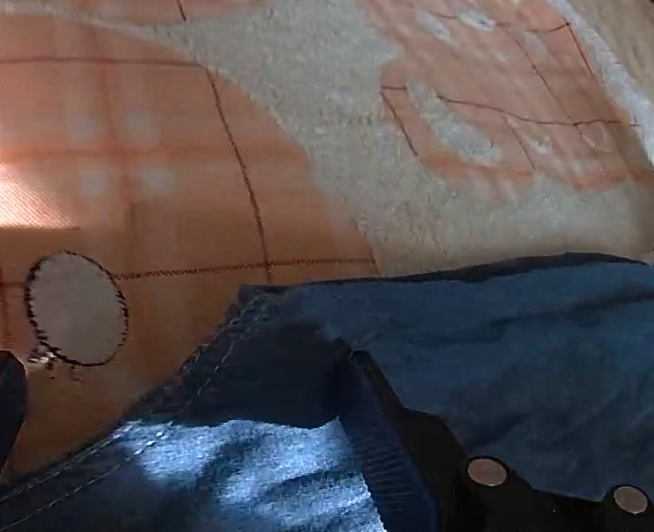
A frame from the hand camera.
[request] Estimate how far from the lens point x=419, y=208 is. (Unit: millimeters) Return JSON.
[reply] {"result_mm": 188}
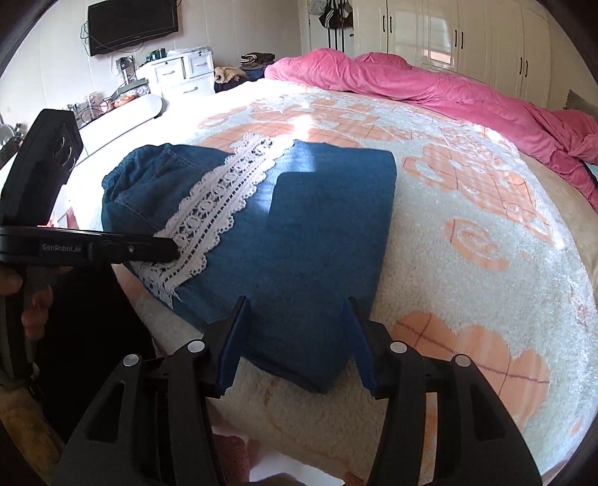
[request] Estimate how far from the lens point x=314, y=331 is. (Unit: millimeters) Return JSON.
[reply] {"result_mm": 115}
